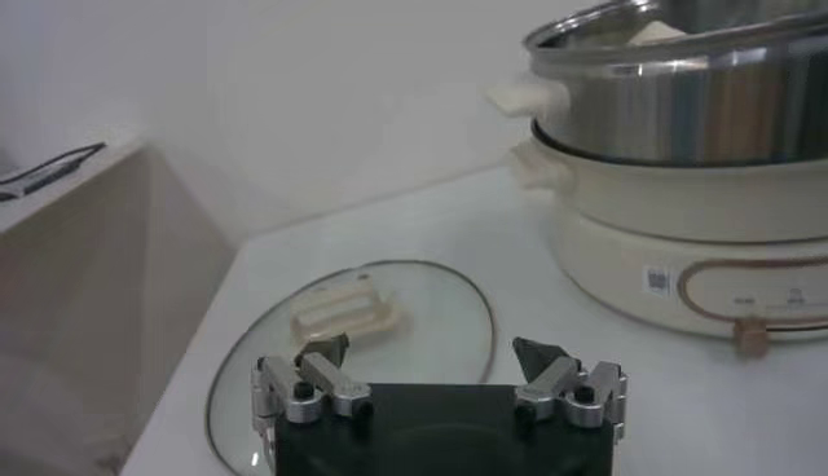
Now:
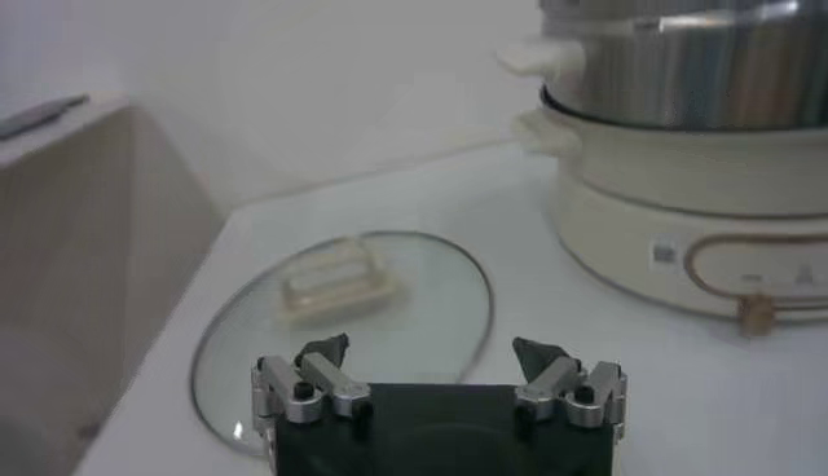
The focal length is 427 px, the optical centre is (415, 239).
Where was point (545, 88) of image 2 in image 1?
[536, 123]
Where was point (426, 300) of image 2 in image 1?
[431, 329]
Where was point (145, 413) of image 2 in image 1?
[163, 450]
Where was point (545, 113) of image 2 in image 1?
[537, 147]
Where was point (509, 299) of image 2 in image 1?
[512, 326]
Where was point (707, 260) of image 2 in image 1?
[699, 285]
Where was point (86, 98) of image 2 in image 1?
[104, 145]
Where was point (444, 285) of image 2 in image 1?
[448, 313]
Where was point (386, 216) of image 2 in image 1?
[390, 245]
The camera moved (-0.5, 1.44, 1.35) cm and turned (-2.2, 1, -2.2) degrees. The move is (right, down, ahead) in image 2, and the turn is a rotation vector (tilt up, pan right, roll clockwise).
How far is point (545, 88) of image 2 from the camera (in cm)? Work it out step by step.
Match in image 1: (536, 123)
Lens distortion: small
Corrected for the turn = (536, 123) rotated by (2.2, -1, 2.2) degrees = (534, 110)
Disparity in y = 110 - 88 = 22 px
Pixels from centre = 110 - 239 = -129 px
Depth = (focal length × move down - pixels from centre × move ahead) / disparity = (427 × 1.44 - (-129) × 1.35) / 22 = (614.88 - (-174.15)) / 22 = 789.03 / 22 = 35.9 cm
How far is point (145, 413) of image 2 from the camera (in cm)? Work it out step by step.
Match in image 1: (163, 450)
Lens distortion: small
Corrected for the turn = (163, 450) rotated by (2.2, -1, 2.2) degrees = (150, 422)
Disparity in y = 422 - 413 = 9 px, too small to triangulate
Depth by eye ≈ 35.3 cm
